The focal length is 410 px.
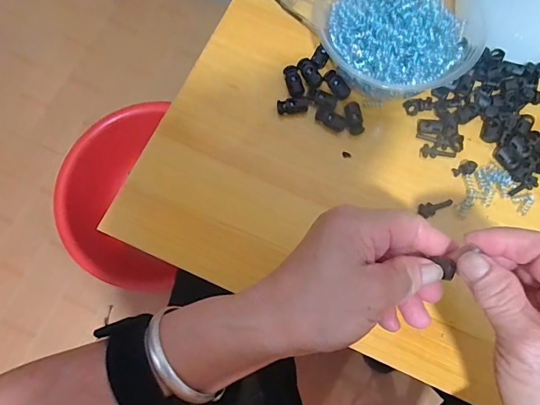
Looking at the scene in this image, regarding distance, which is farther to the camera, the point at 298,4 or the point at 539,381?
the point at 298,4

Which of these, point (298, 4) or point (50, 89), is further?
point (50, 89)

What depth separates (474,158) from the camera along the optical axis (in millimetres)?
346

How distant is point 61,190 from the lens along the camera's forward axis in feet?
2.61

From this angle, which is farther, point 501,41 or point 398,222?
point 501,41

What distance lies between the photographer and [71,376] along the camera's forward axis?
216mm

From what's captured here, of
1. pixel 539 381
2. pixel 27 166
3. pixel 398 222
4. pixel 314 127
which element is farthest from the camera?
pixel 27 166

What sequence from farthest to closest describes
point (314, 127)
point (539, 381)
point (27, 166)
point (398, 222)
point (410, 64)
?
point (27, 166), point (314, 127), point (410, 64), point (398, 222), point (539, 381)

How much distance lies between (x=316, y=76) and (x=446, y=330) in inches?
9.49

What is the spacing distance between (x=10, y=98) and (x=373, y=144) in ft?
3.19

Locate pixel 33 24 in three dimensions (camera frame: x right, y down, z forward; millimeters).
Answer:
(-584, -443, 1091)

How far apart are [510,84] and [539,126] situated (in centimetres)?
4.6

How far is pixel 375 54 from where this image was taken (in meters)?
0.33

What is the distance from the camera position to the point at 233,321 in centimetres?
20.6

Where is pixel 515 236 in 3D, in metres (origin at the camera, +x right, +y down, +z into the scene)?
(0.130, 0.018, 0.207)

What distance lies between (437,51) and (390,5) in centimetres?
5.7

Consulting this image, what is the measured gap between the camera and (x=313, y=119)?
0.37 m

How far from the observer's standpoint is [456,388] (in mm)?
295

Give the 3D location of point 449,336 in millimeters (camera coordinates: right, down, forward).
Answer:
(139, 104, 307)

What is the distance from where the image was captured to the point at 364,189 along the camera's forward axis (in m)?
0.35

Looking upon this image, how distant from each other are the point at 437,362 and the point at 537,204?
15.9cm

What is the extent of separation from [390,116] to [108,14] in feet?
3.21

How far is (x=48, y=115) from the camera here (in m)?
0.99
